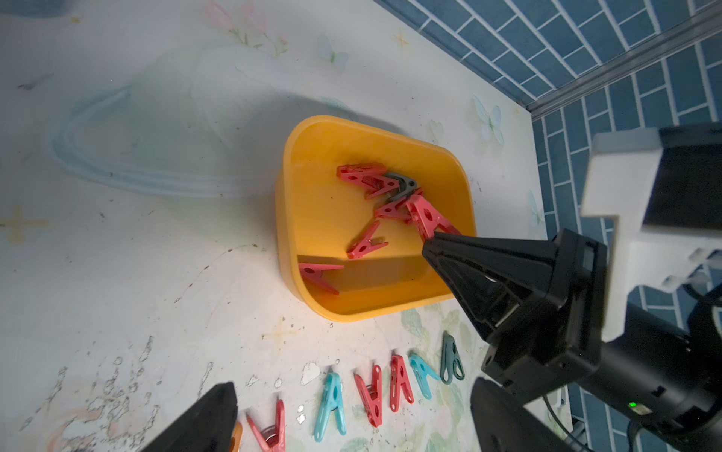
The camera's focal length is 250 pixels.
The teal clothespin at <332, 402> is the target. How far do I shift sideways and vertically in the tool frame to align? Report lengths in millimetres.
Move 21 millimetres left and 153 millimetres down.

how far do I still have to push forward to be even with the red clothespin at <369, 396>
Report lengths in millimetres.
Roughly 113 millimetres.

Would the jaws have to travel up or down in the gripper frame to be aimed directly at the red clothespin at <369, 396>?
Shift down.

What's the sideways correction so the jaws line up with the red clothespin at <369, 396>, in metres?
Around 0.018 metres right.

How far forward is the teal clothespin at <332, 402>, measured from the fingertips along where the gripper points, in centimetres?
8.9 centimetres ahead.

